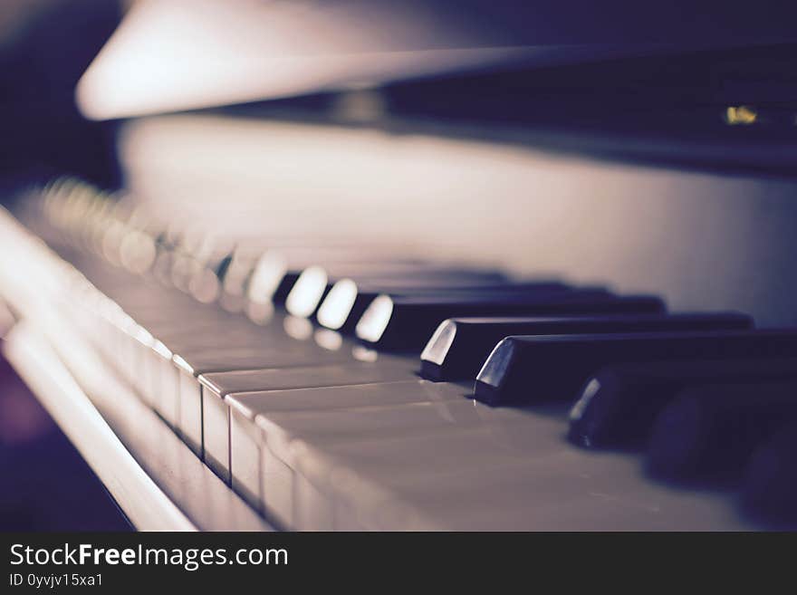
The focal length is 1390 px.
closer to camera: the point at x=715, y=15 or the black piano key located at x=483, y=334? The point at x=715, y=15, by the look of it.
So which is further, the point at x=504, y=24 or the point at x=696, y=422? It would be the point at x=504, y=24.
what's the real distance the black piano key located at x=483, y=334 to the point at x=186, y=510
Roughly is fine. Close to 8 cm.
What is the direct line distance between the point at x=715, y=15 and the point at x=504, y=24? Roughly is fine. Around 5 cm, point to point.
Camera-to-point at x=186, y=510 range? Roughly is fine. 30 cm from the camera.
